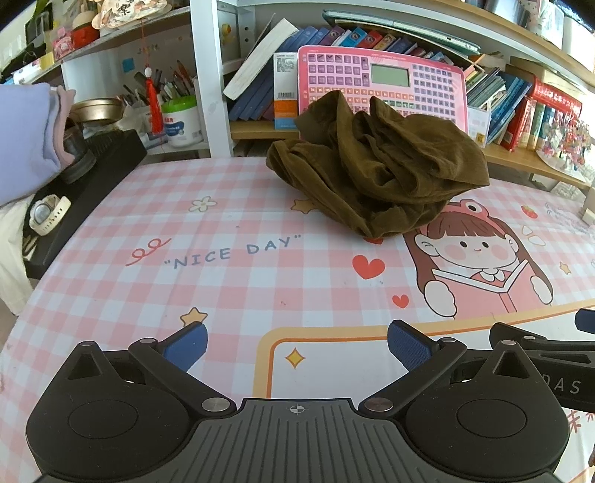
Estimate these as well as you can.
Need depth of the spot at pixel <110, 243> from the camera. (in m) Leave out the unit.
0.311
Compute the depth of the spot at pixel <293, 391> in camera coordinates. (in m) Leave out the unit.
0.188
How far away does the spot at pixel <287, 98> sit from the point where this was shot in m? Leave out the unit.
0.420
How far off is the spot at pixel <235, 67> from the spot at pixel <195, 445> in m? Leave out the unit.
0.550
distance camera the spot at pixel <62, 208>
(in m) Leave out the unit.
0.304
